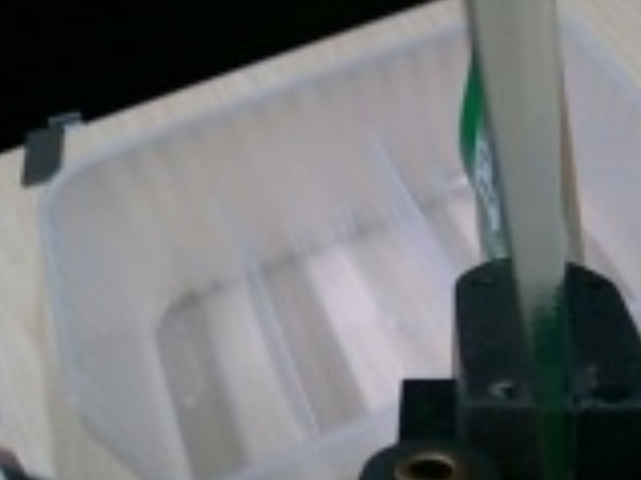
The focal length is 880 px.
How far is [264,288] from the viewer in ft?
1.412

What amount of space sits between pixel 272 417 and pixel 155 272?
0.293ft

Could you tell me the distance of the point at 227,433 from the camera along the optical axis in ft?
1.261

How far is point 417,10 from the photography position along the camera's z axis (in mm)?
554

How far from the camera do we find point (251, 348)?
0.410 m

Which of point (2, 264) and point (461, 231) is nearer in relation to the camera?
point (461, 231)

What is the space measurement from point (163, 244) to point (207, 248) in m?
0.021

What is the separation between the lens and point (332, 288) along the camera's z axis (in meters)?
0.423

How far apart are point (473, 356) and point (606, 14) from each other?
0.483 metres

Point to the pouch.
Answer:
[514,82]

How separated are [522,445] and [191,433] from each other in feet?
1.076

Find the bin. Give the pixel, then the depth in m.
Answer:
[272, 304], 0.424 m

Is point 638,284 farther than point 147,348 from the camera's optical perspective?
No

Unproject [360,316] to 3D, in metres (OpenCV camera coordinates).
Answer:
(0.020, 0.036, 0.409)

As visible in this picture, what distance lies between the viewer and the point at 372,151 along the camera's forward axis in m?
0.415

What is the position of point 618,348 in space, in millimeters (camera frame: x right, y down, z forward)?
(28, 10, 80)

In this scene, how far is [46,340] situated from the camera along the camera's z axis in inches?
17.34

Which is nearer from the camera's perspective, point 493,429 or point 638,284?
point 493,429

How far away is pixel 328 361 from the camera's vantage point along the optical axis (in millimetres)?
397
